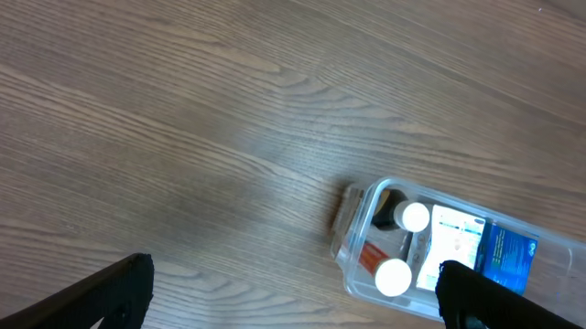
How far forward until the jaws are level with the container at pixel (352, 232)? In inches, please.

roughly 7.7 inches

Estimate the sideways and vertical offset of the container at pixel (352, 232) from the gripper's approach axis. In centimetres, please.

6.6 centimetres right, 14.2 centimetres down

